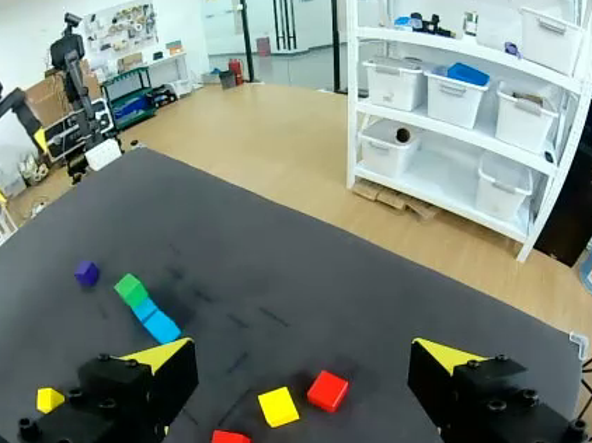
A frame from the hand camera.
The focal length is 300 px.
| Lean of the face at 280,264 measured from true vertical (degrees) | 90 |
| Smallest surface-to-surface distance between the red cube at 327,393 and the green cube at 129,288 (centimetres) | 24 |
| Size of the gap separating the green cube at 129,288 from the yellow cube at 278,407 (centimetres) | 20 |
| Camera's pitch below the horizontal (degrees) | 40 |
